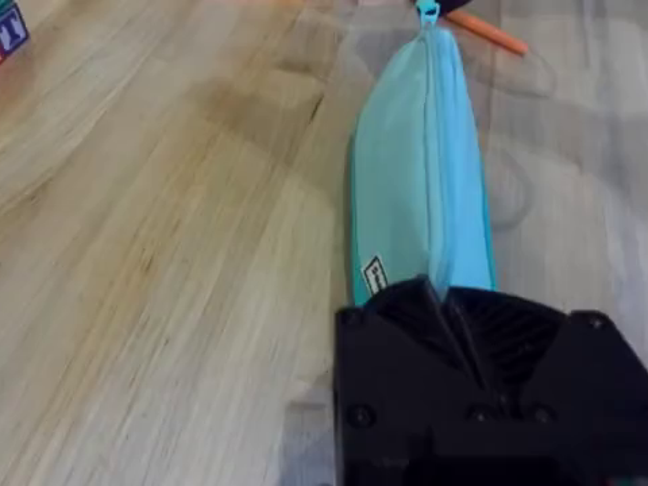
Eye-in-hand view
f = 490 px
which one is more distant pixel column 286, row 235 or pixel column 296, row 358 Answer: pixel column 286, row 235
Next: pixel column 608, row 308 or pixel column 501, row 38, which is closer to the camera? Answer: pixel column 608, row 308
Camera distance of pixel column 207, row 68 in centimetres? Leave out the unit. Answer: 38.9
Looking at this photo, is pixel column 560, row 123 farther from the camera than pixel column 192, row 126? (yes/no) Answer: Yes
